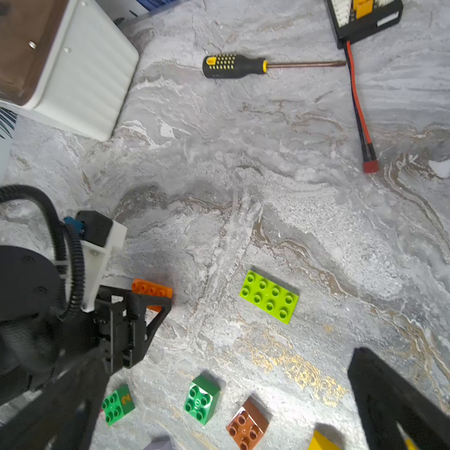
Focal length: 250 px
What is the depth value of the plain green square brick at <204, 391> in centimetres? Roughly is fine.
29
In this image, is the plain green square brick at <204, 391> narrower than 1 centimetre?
no
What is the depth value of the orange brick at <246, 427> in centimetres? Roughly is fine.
27
